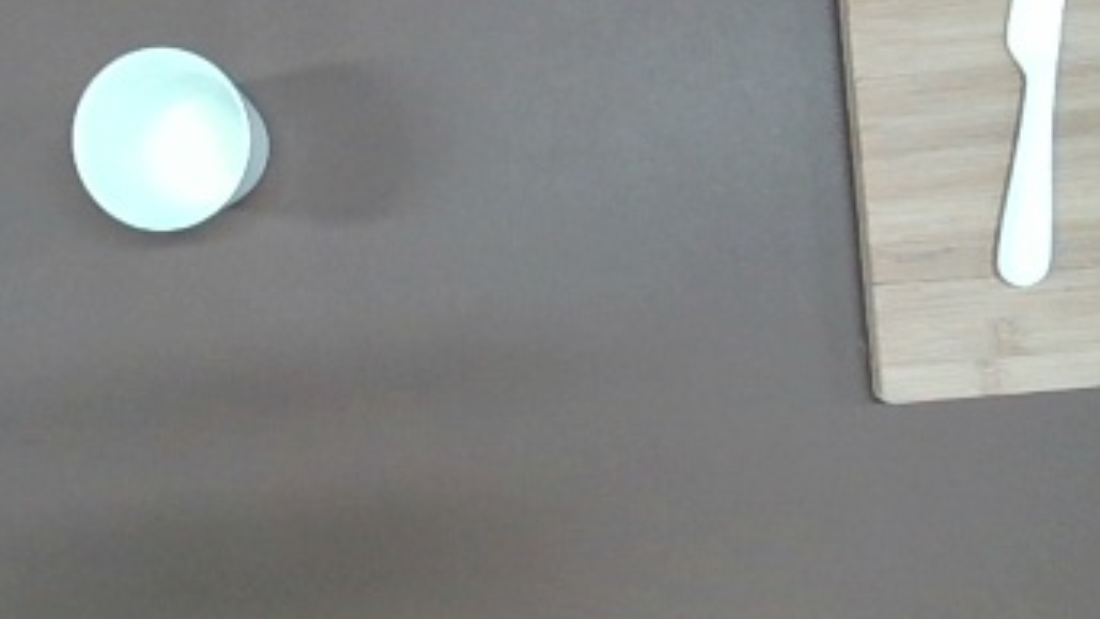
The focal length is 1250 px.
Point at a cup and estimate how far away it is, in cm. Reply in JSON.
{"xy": [168, 139], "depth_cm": 54.3}
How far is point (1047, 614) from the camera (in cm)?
57.8
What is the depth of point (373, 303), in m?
0.60
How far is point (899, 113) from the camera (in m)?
0.56
